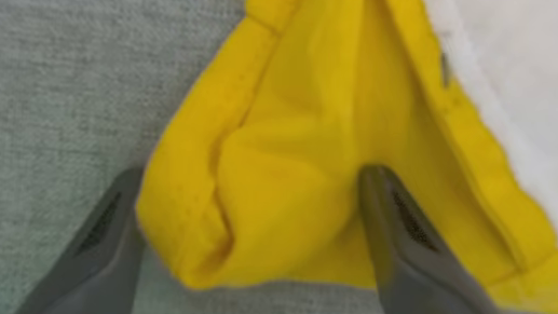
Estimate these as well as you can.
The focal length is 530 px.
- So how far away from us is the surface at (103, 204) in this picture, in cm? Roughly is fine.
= 9
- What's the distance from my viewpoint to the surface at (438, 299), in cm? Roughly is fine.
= 8
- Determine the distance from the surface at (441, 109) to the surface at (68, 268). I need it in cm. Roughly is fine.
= 7
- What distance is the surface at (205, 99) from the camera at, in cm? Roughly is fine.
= 9
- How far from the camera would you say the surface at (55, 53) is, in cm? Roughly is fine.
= 9
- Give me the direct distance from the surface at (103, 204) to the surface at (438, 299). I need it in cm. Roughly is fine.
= 6
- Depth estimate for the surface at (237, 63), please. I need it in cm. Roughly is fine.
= 10
